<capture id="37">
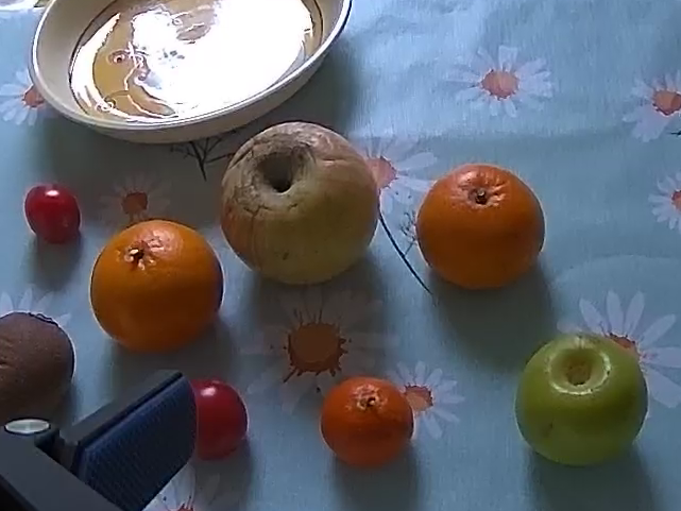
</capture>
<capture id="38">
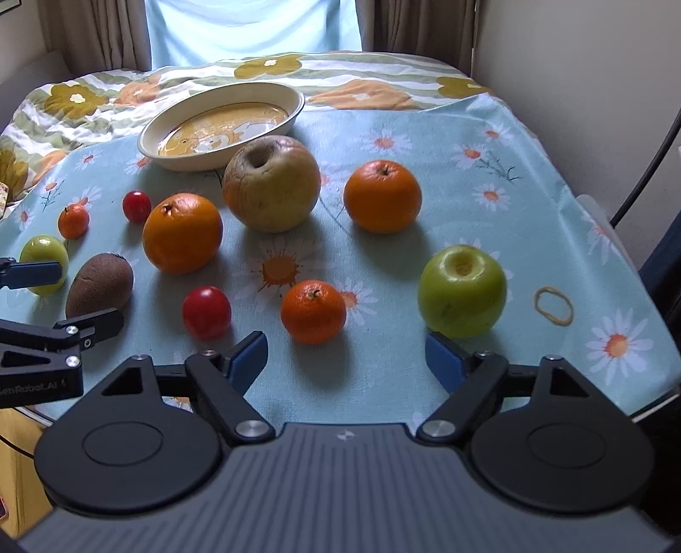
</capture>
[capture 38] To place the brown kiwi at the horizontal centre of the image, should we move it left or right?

Right.

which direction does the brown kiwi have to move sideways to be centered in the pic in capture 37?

Right.

